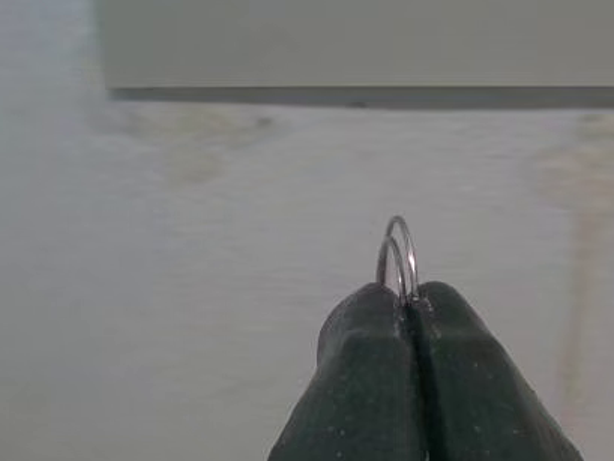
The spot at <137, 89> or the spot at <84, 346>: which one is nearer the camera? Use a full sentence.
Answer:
Out of the spot at <137, 89> and the spot at <84, 346>, closest to the camera is the spot at <137, 89>.
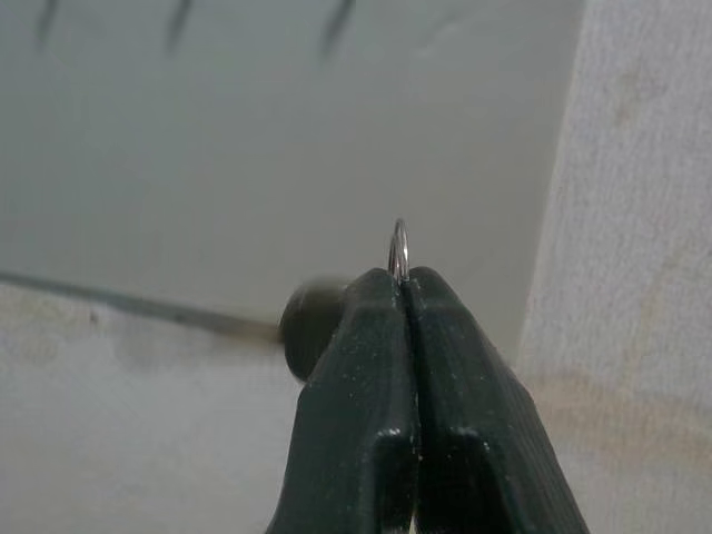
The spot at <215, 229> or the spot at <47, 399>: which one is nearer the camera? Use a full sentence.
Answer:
Out of the spot at <215, 229> and the spot at <47, 399>, closest to the camera is the spot at <215, 229>.
